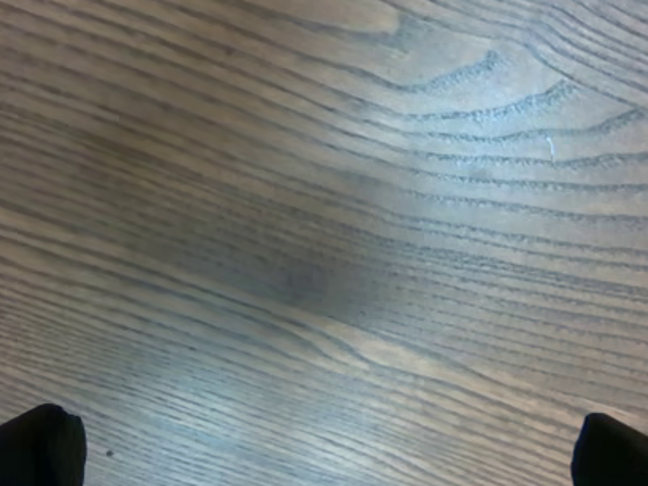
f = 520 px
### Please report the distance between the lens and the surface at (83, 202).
20.6 centimeters, roughly.

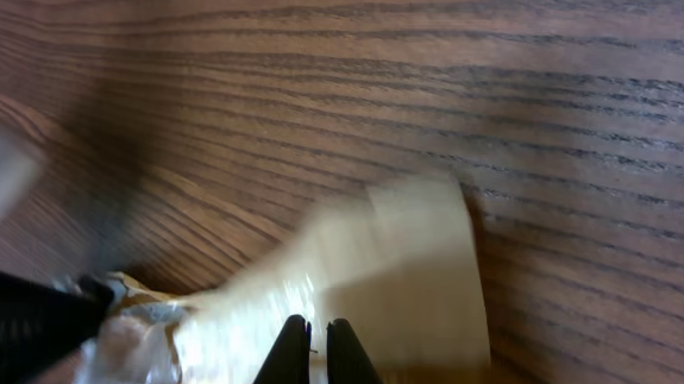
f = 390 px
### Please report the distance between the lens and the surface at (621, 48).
10.9 centimeters, roughly.

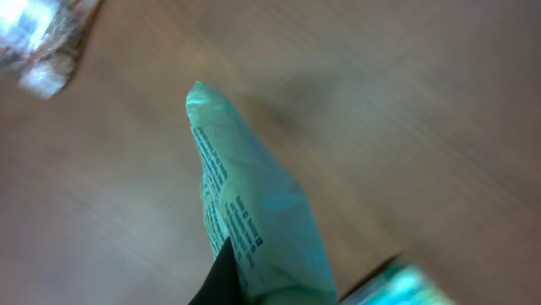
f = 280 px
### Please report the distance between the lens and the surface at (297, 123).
23.3 centimeters, roughly.

